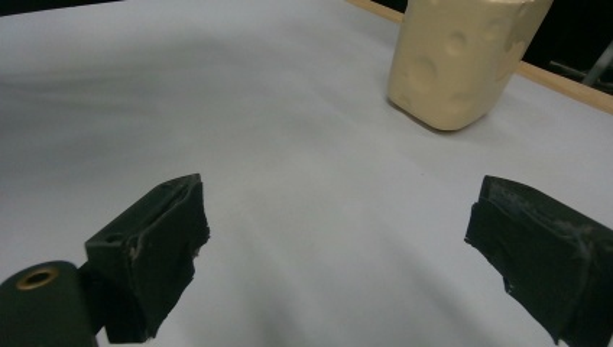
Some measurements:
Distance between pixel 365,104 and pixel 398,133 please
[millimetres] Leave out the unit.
50
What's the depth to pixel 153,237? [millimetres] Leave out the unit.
66
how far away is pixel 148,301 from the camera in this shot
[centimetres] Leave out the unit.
6.4
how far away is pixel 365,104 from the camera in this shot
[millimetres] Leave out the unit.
305
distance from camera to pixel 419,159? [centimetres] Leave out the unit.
25.2
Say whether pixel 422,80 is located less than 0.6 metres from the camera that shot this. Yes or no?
Yes
